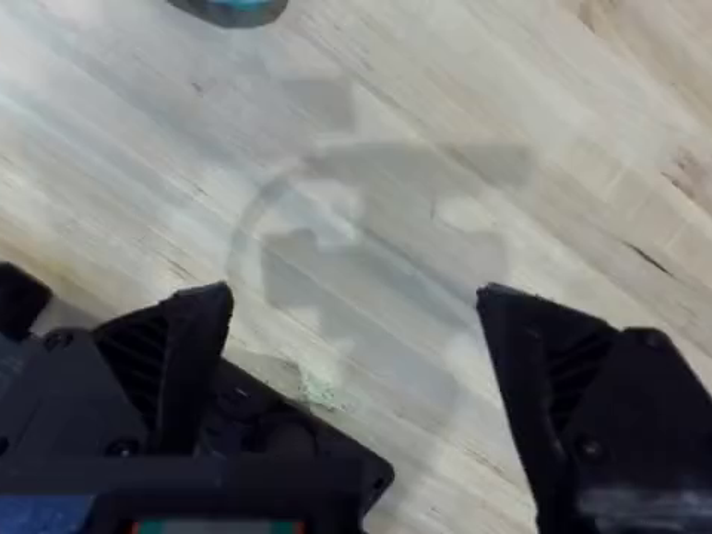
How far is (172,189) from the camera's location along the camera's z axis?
1.362 feet

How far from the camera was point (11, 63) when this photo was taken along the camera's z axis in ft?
1.27

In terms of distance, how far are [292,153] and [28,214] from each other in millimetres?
207

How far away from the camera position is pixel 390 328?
17.88 inches

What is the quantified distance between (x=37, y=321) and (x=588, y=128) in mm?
462

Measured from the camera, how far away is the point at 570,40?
40.9 cm

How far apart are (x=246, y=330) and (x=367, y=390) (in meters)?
0.12

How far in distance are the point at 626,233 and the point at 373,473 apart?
0.968 feet

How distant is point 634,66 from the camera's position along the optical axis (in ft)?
1.37

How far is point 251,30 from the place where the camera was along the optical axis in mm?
392

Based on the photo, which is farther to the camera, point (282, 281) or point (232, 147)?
point (282, 281)

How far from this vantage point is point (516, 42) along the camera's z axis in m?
0.41

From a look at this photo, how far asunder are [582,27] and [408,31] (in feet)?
0.43

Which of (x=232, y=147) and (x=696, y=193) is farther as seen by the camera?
(x=696, y=193)

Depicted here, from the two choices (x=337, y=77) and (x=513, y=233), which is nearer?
(x=337, y=77)

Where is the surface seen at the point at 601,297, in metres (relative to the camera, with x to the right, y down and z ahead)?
(0.207, 0.026, 0.460)

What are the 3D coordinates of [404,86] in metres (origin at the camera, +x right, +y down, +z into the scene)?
(0.036, -0.137, 0.409)

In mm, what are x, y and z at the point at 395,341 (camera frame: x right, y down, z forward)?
(33, 63, 457)

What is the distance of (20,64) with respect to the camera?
0.39 meters

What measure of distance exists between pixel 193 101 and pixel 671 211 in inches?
15.36

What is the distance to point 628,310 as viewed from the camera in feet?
1.52
